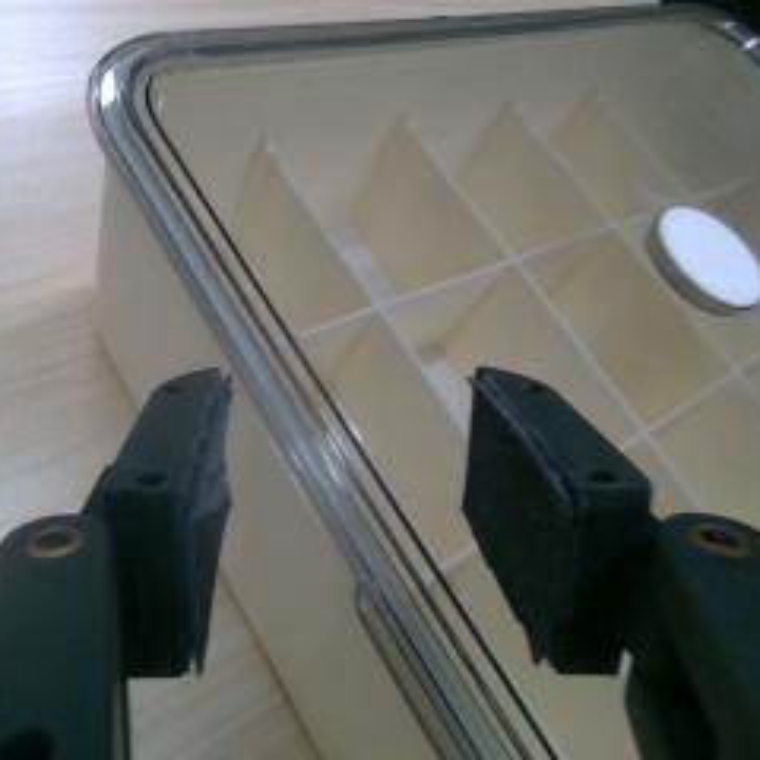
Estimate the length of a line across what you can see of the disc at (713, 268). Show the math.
Actual size ~ 3.5 cm
Edge pixels: (659, 214), (751, 306)
Apparent size = sqrt((751 - 659)**2 + (306 - 214)**2) = 130 px
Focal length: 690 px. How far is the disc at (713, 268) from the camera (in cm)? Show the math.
Distance from the camera = focal length * actual size / apparent size = 690 * 3.5 / 130 = 18.6 cm
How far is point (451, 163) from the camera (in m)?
0.270
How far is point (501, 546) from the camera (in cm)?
8.5
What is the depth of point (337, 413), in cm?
12.4
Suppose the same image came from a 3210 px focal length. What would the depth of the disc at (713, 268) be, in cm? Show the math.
Distance from the camera = focal length * actual size / apparent size = 3210 * 3.5 / 130 = 86.4 cm
